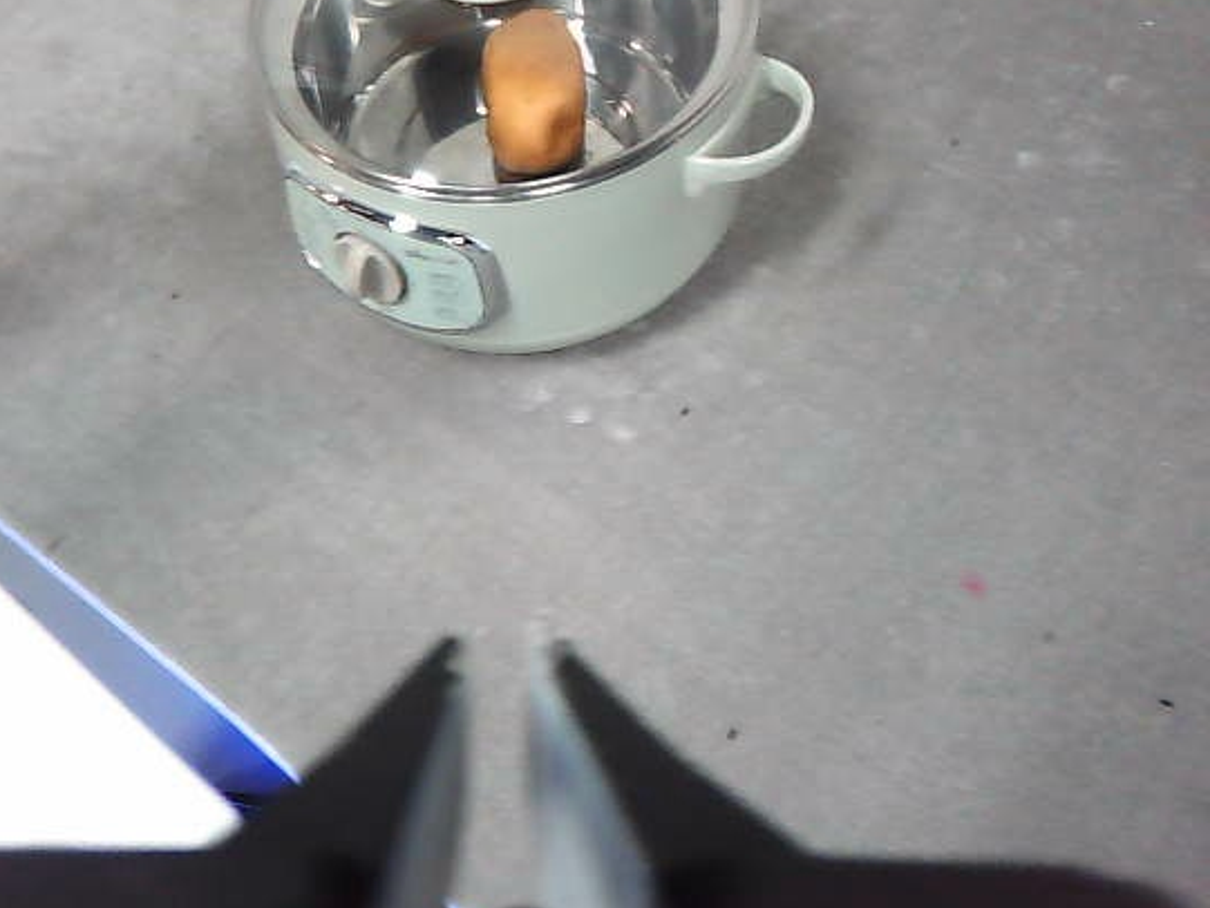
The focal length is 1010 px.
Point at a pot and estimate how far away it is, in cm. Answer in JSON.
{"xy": [584, 265], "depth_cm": 46.4}
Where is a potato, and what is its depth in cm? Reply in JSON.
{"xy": [535, 88], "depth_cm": 49.1}
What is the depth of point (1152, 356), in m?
0.510
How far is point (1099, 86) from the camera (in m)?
0.593
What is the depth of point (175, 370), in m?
0.556
